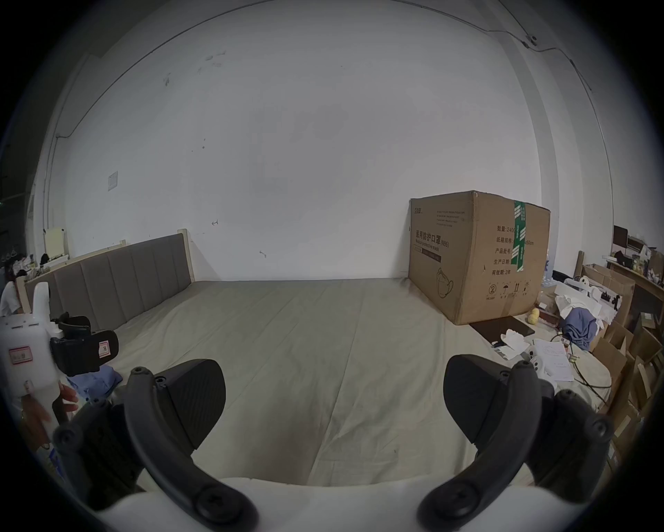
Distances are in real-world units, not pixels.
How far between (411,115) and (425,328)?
121.7 centimetres

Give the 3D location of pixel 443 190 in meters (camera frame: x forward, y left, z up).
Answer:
(1.074, -0.720, 0.488)

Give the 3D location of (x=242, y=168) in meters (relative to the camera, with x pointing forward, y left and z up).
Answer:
(1.056, 0.558, 0.612)

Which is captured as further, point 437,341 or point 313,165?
point 313,165

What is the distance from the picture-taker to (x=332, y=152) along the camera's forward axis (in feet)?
3.40

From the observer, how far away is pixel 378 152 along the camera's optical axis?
102.6 cm

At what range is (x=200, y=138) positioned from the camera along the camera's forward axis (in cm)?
98.0

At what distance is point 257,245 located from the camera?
118.2 cm

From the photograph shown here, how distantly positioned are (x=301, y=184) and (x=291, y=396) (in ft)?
3.46

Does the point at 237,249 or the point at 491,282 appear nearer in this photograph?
the point at 491,282

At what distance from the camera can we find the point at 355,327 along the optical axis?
2.212 feet

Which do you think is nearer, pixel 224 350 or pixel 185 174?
pixel 224 350

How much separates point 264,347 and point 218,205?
1005 mm

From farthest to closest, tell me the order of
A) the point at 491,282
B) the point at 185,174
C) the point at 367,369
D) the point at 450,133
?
the point at 185,174 → the point at 450,133 → the point at 491,282 → the point at 367,369

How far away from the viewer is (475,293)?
60.0cm

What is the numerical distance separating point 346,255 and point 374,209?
327 millimetres

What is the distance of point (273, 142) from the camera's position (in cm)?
101.5

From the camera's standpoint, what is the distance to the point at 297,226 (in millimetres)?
1154

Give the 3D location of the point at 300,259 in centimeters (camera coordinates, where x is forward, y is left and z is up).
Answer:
(120.4, 19.4, 4.0)

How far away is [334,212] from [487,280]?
86.5 centimetres

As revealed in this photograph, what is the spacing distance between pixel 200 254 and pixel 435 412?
1507 mm

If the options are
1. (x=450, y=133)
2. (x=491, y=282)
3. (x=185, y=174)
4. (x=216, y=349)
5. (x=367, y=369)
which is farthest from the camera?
(x=185, y=174)

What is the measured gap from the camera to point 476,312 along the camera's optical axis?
2.035 feet
